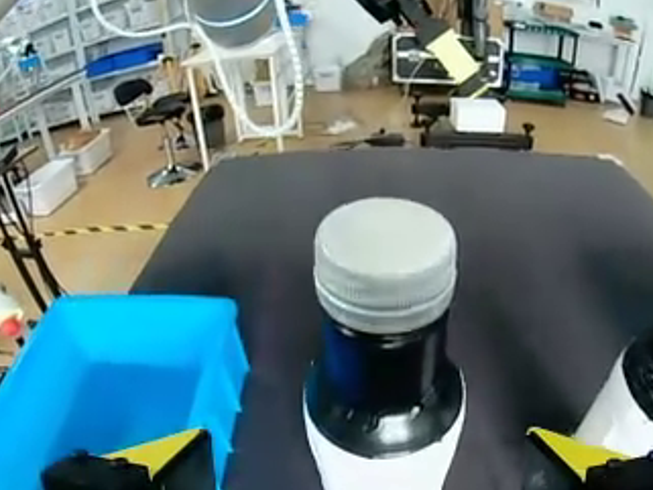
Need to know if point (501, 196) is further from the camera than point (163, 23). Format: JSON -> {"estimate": false}
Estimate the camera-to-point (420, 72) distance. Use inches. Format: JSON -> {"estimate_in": 129.4}
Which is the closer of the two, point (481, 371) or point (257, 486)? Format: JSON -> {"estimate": "point (257, 486)"}
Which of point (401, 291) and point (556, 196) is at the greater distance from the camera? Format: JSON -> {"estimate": "point (556, 196)"}
